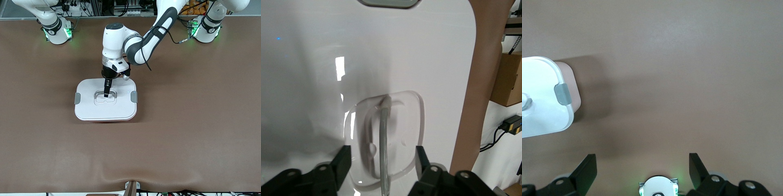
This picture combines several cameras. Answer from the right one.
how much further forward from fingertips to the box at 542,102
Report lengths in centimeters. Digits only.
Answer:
31.5
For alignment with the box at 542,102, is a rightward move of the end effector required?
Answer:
No.
